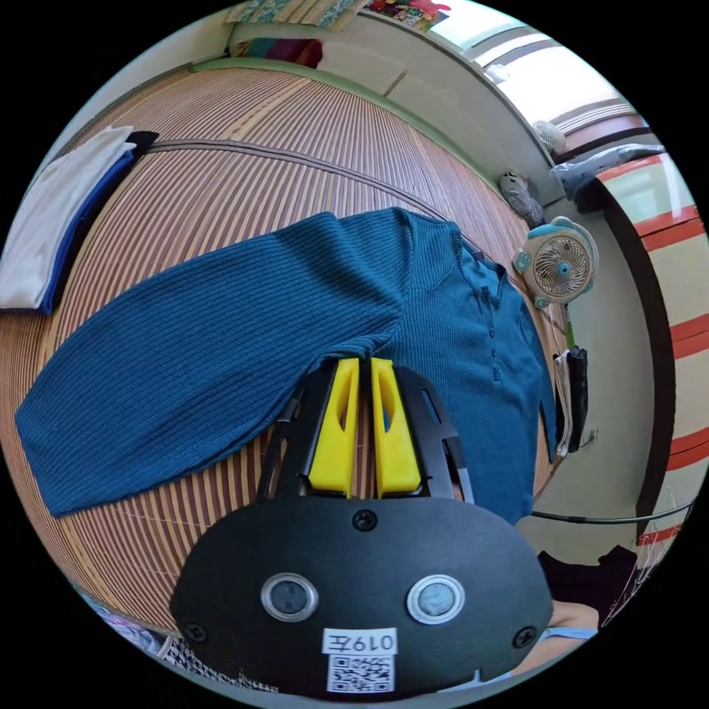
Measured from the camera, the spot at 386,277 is 0.214 m away.
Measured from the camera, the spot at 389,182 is 0.277 m away.
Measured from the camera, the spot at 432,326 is 0.237 m away.
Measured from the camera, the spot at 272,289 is 0.162 m away.
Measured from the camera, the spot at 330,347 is 0.176 m away.
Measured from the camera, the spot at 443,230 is 0.276 m away.
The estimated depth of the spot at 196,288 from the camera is 0.134 m.
